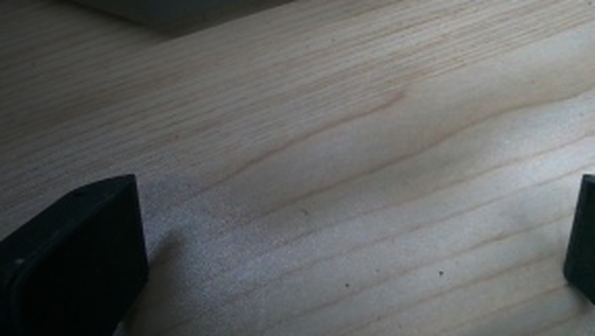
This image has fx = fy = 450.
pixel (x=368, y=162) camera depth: 10.9 centimetres.
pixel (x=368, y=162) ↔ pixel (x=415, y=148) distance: 1.3 centimetres.
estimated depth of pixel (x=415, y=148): 11.0 centimetres.
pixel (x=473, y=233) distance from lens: 10.0 centimetres.
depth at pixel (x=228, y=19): 13.1 centimetres.
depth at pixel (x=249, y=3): 13.4 centimetres.
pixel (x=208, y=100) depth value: 11.9 centimetres.
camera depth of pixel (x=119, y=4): 11.5 centimetres.
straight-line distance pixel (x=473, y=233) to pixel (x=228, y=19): 8.8 centimetres.
